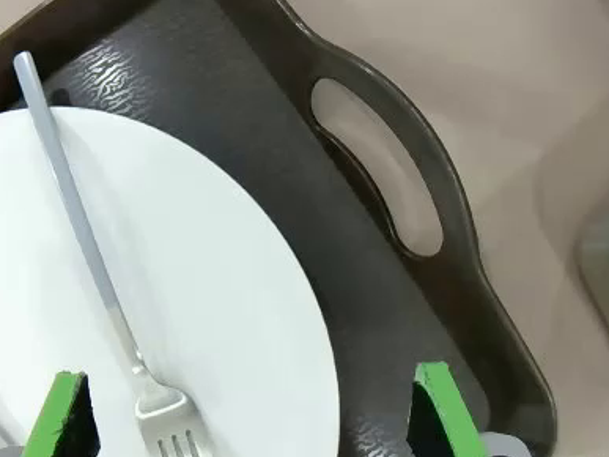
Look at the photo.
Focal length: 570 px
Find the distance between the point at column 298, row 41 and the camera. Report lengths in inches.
9.0 inches.

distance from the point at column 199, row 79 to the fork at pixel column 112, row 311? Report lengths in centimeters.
10.8 centimeters.

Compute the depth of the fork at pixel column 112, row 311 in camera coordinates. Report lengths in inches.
8.6 inches.

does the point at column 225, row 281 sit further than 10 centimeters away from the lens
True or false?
True.

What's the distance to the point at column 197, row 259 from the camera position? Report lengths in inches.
8.7 inches.

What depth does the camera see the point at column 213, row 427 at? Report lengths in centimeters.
22.0 centimeters.

